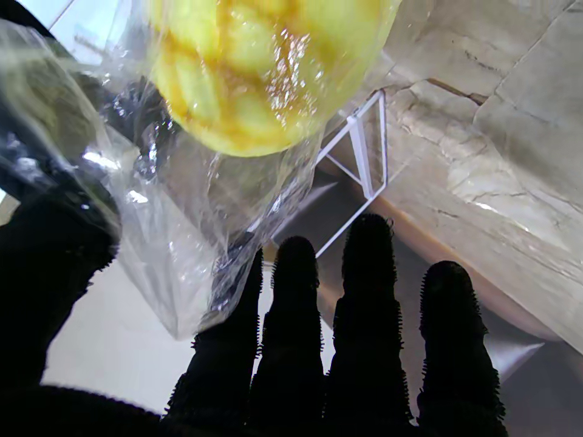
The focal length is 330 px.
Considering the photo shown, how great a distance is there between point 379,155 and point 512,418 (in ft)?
1.202

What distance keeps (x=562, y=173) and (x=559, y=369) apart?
0.382m

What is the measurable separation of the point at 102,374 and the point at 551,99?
76.7cm

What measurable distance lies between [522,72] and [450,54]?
3.6 centimetres

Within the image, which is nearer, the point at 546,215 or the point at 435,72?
the point at 435,72

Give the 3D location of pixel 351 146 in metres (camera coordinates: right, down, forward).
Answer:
(0.083, -0.099, 0.465)

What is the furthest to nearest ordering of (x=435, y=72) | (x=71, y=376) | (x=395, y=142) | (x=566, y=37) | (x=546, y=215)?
(x=71, y=376)
(x=395, y=142)
(x=546, y=215)
(x=435, y=72)
(x=566, y=37)

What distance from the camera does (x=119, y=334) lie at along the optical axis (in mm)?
648

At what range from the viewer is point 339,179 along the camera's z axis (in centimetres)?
62.6

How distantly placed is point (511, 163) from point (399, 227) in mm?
361

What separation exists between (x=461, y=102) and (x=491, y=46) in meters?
0.045

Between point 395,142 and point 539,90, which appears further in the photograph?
point 395,142

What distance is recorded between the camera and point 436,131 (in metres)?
0.230

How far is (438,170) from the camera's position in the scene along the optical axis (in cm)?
29.3

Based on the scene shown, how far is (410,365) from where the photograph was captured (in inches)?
18.14

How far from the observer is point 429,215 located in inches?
17.10

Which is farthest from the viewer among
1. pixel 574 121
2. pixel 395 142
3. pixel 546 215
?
pixel 395 142

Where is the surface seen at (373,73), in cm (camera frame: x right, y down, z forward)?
(5.9, -10.3, 24.1)

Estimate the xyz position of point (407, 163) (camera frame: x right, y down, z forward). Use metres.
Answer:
(0.118, -0.055, 0.339)

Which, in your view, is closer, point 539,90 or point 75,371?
point 539,90

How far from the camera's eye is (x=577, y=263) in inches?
9.06

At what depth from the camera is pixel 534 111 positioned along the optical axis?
5.89 inches

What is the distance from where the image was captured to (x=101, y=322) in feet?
2.225
